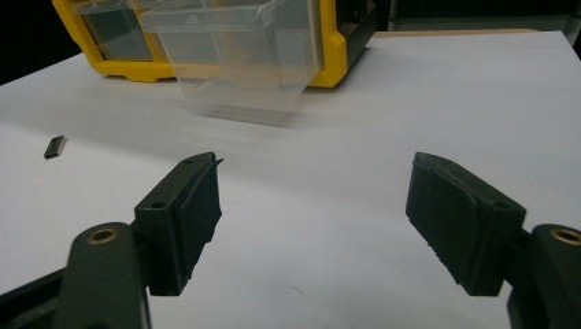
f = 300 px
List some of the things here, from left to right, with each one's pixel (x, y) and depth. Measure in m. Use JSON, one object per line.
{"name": "small black chip", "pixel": [55, 147], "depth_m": 0.291}
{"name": "yellow storage organizer", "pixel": [141, 56], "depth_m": 0.401}

